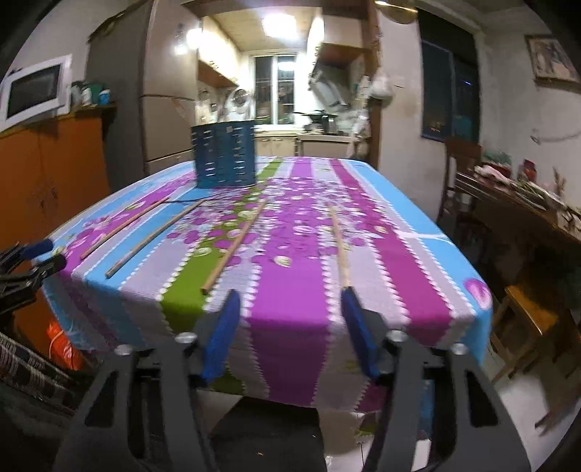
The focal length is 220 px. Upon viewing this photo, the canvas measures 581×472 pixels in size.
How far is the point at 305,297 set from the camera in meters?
0.176

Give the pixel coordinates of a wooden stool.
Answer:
(526,319)

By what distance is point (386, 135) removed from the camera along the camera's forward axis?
4.661 feet

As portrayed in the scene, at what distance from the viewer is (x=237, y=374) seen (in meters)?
0.188

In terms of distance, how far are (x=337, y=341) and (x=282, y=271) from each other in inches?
3.27

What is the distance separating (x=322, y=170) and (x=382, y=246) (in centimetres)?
41.9

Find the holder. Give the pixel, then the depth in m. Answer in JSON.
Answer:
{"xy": [225, 159], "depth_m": 0.425}

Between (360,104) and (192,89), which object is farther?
(360,104)

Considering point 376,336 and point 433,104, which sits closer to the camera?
point 376,336

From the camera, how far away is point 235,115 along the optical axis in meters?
3.201

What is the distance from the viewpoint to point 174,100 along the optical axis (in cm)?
98.1

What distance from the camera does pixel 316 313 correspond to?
16.0cm

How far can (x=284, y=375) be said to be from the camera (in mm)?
177

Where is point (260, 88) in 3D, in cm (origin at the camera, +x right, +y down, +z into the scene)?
(-52.9, -255.2, 309.5)

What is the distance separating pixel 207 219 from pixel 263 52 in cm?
392.7

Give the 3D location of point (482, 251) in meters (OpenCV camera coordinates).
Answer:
(1.497, 0.089, 1.268)

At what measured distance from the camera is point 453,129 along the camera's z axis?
143.7cm

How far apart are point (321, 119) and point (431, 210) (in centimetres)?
141.5

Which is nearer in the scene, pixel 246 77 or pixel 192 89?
pixel 192 89
